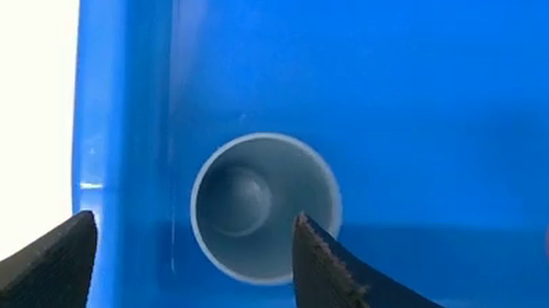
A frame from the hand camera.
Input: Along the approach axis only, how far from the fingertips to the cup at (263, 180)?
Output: 0.182 m.
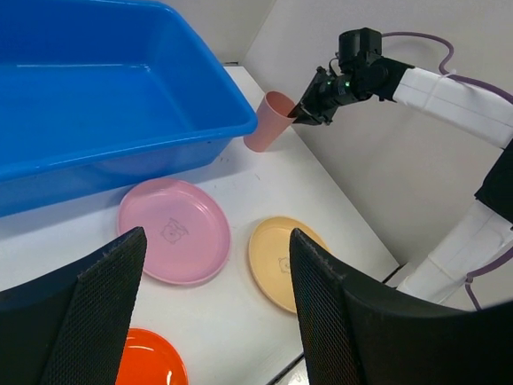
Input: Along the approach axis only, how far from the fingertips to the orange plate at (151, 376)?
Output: 0.019 m.
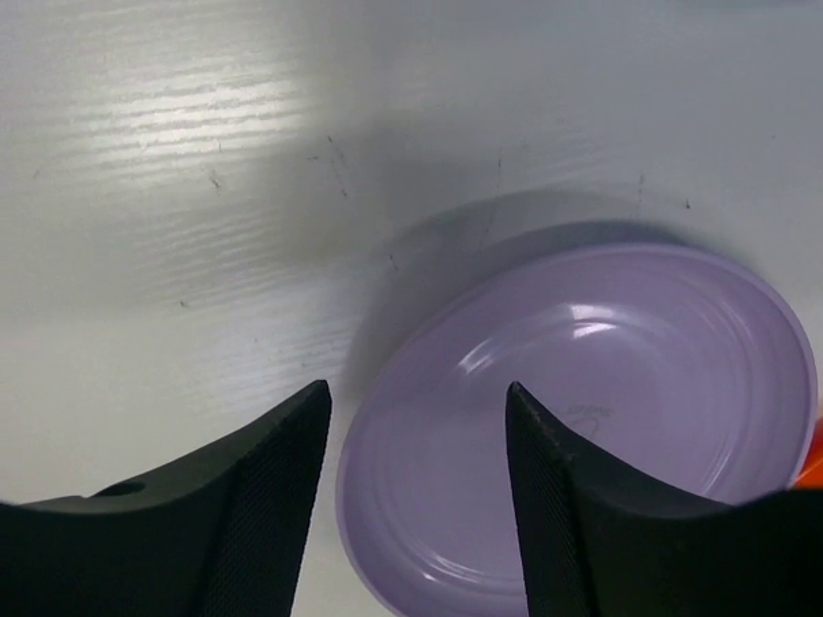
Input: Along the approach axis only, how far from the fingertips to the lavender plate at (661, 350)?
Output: 0.053 m.
